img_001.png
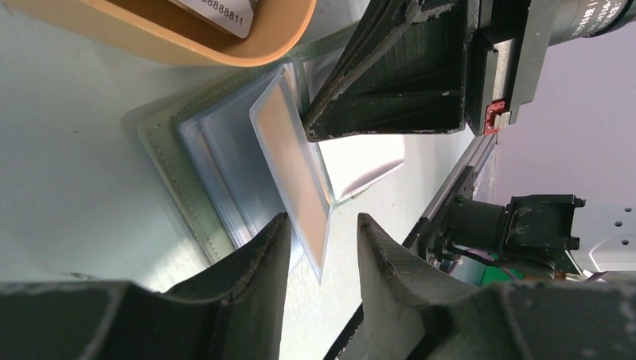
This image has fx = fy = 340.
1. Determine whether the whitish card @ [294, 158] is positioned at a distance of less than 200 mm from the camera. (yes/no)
Yes
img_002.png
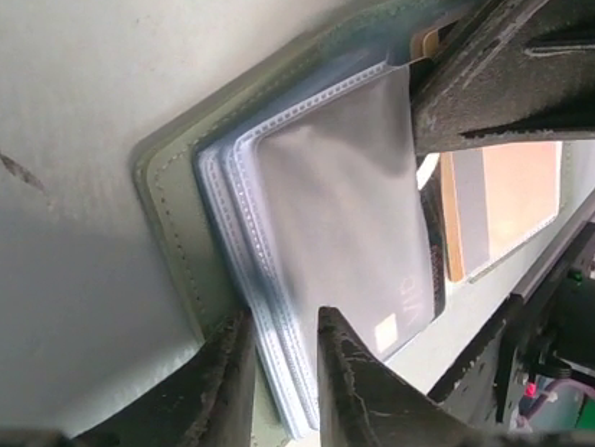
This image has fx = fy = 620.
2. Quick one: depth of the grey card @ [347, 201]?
About 156 mm
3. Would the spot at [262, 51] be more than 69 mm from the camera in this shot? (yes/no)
Yes
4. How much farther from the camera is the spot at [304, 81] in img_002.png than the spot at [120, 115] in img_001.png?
27 mm
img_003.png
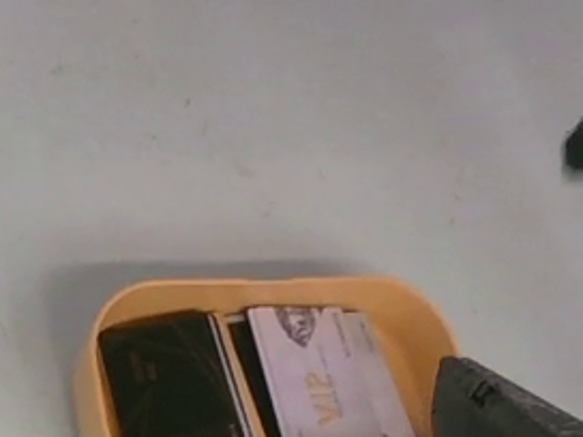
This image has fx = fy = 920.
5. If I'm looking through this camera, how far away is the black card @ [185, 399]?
About 406 mm
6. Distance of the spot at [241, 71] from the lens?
About 561 mm
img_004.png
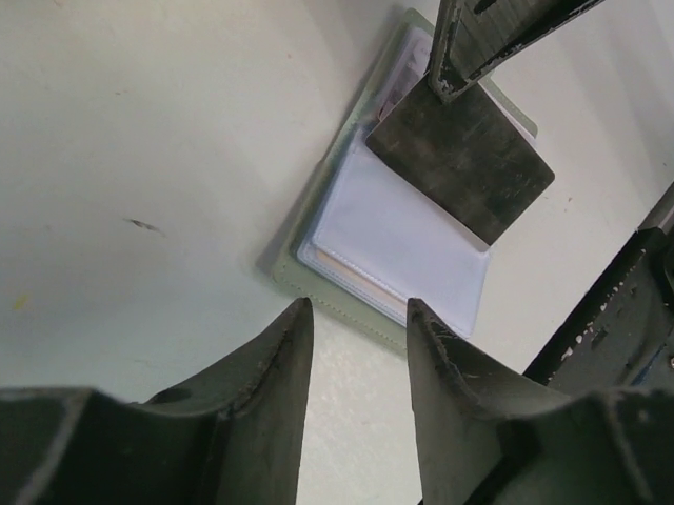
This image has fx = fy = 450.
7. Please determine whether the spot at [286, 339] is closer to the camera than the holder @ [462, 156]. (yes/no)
Yes
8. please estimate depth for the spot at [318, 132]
About 202 mm
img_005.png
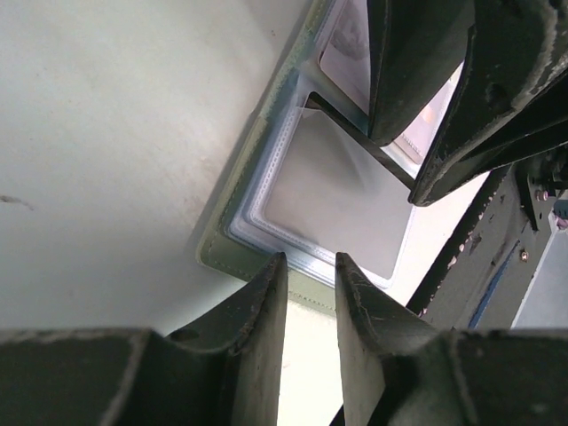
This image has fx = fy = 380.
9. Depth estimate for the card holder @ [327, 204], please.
About 163 mm
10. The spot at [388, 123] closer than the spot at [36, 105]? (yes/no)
No
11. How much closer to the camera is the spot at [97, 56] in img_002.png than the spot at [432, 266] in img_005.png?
133 mm
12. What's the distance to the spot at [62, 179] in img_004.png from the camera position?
About 155 mm
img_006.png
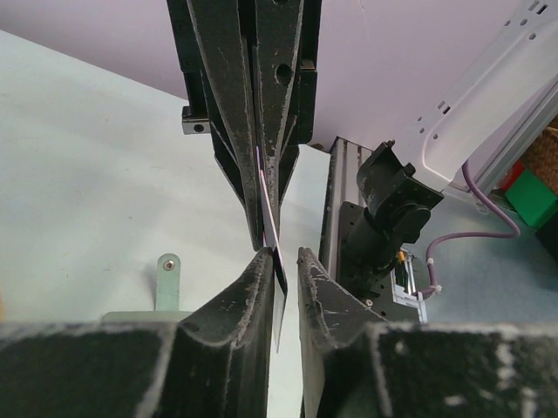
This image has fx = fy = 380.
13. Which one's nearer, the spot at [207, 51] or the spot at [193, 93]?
The spot at [207, 51]
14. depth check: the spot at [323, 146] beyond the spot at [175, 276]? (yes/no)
Yes
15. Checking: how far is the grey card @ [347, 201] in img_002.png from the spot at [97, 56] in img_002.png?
About 72 mm
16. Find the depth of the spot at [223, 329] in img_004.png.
About 174 mm
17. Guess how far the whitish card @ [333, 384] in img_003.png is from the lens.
About 447 mm
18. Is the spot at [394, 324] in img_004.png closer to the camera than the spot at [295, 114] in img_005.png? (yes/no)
No
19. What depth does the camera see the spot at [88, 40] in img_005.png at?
About 112 mm
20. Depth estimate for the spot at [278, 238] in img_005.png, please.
About 149 mm
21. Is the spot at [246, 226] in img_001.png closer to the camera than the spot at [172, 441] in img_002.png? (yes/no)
No
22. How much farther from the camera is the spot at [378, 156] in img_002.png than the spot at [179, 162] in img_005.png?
30 mm
